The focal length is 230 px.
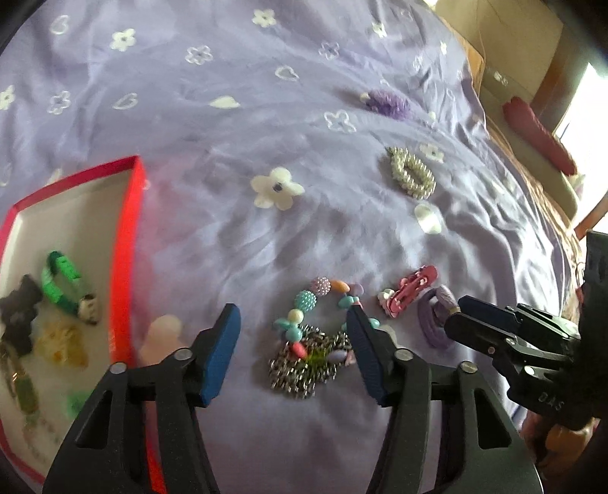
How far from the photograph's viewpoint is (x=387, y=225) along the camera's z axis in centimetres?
18.9

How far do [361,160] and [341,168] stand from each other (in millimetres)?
33

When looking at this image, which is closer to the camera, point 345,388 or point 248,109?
point 345,388

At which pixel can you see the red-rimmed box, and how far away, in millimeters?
(127, 247), 134 millimeters

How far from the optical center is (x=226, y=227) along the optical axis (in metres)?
0.17

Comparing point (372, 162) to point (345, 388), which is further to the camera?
point (372, 162)

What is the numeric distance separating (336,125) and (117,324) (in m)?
0.28

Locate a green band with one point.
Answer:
[61,282]

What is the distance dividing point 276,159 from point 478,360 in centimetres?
24.9

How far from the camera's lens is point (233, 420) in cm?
10.3

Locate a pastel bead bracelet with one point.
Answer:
[323,300]

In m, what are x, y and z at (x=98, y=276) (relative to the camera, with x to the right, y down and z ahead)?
(-0.148, 0.020, 0.132)

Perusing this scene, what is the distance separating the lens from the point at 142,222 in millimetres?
160

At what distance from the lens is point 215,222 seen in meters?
0.17

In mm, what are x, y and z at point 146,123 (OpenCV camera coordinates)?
(-169, -145, 202)

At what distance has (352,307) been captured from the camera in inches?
4.34

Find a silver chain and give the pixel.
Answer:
(300, 365)

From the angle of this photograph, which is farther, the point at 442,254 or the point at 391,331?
the point at 442,254

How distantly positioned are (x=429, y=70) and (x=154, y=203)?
668 millimetres

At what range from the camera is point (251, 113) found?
0.761 ft

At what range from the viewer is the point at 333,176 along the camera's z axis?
0.20 m
